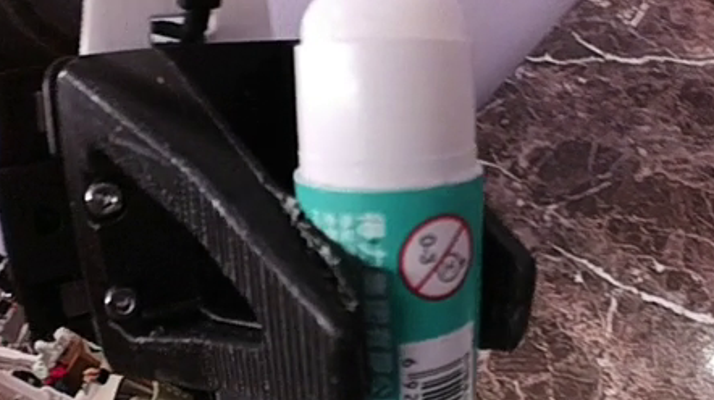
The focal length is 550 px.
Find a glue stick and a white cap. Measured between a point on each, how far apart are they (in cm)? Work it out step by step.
Glue stick: at (388, 173), depth ~ 5.9 cm
White cap: at (385, 63), depth ~ 5.6 cm
Gap in the image plane ~ 1.1 cm
Depth gap = 5.9 - 5.6 = 0.3 cm
Distance = sqrt(gap in the image plane**2 + depth gap**2) = sqrt(1.1**2 + 0.3**2) = 1.1 cm
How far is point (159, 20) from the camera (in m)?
0.12
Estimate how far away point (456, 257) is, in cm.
6.3
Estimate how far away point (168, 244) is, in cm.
9.9
